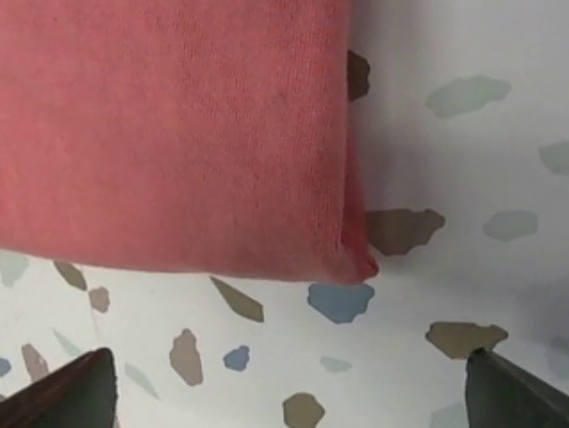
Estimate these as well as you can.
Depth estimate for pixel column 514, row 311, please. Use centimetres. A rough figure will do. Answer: 15cm
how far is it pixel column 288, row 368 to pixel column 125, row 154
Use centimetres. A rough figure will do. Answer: 7cm
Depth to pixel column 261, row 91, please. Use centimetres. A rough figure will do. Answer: 14cm
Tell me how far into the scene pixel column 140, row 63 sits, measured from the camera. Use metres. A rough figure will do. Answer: 0.15m
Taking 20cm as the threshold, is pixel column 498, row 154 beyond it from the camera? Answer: No
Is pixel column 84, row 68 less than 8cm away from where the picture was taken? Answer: No
